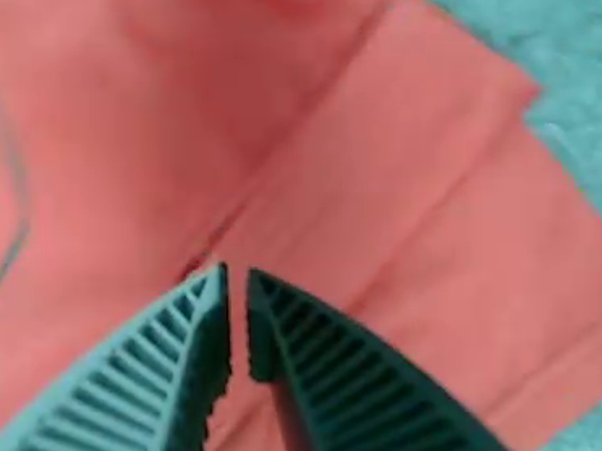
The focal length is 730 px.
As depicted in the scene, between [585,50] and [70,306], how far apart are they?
167 millimetres

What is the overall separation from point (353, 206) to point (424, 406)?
0.113 metres

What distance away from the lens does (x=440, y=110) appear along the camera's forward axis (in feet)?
0.666

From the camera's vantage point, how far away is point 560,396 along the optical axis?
21.0 cm

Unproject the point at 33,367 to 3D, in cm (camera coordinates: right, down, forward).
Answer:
(-7.8, 4.1, 21.7)

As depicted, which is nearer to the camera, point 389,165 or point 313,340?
point 313,340

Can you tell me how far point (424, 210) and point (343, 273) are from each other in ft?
0.095

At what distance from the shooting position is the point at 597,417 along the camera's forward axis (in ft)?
0.689

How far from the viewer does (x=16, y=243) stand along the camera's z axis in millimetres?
221

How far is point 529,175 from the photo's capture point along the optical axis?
20.8cm

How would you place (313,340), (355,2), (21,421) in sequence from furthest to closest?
1. (355,2)
2. (313,340)
3. (21,421)

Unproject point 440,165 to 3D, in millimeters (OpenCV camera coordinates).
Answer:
(39, -17, 204)

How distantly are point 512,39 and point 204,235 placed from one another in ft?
0.347

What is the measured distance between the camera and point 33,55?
208 millimetres

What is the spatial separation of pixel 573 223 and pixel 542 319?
28mm

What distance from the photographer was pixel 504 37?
0.694 ft

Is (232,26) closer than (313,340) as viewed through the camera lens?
No

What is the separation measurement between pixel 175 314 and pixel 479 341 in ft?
0.395

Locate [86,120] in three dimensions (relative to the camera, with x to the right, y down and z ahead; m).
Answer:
(-0.062, -0.031, 0.210)

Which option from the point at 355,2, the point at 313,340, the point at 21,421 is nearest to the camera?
the point at 21,421

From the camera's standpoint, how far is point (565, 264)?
20.8 cm

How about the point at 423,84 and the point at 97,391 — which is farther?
the point at 423,84

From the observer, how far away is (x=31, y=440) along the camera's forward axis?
0.089 metres
